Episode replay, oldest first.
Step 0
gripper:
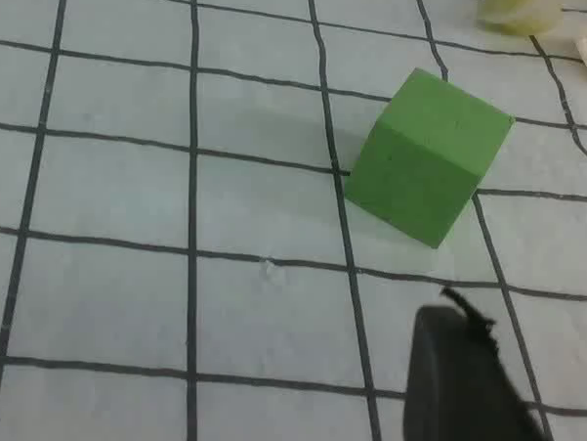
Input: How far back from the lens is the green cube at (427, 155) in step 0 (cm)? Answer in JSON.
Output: {"value_cm": 25.8}
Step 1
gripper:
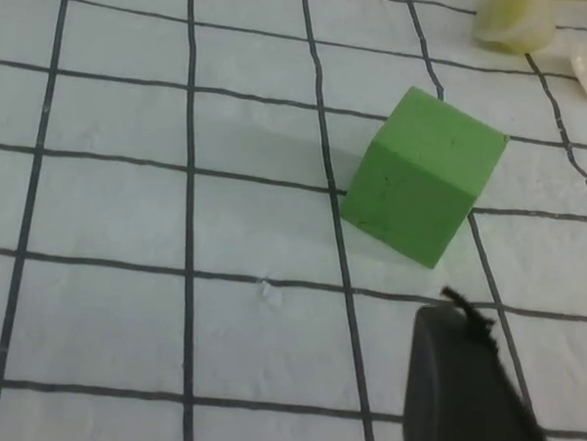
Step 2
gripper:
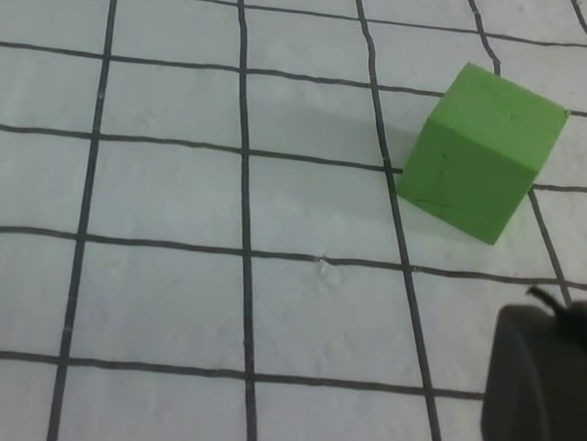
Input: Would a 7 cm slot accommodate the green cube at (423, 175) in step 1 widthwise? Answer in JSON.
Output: {"value": true}
